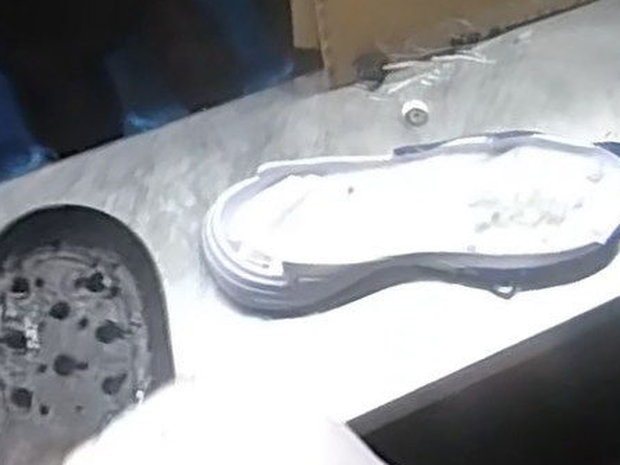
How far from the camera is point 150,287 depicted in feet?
1.431

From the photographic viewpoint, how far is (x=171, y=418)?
1.089ft

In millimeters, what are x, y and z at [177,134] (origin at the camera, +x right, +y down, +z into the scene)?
(-88, -67, 628)

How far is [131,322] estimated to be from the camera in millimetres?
437

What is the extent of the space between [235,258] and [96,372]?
0.145 m

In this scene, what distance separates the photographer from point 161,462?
12.67 inches

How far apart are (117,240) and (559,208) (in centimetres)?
27.7

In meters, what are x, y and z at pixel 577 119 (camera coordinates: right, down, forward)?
(0.188, -0.080, 0.619)

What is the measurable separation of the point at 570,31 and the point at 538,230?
0.177m

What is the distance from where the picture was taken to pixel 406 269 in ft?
1.855

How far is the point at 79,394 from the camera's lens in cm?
41.4

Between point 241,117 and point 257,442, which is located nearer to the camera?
point 257,442

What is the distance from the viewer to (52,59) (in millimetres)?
680

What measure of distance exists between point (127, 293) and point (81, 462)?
0.110 m

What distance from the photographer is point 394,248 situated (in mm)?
553

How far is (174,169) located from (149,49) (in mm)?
136

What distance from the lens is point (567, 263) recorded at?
0.553 m

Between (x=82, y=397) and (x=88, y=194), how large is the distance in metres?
0.228

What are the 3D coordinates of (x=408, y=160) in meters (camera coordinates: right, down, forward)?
(0.064, -0.047, 0.587)

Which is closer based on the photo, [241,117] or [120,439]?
[120,439]

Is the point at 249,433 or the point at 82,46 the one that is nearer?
the point at 249,433
